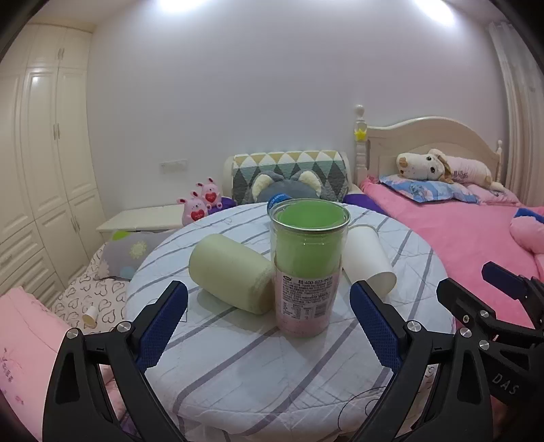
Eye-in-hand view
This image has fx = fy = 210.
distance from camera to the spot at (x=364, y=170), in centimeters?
122.5 centimeters.
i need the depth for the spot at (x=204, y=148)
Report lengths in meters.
1.310 meters.
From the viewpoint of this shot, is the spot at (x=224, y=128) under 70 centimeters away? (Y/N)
N.
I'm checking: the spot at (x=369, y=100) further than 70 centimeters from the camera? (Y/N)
Y.
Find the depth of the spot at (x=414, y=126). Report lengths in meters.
1.064 meters.
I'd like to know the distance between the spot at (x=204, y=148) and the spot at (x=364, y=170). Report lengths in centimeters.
107.0 centimeters.
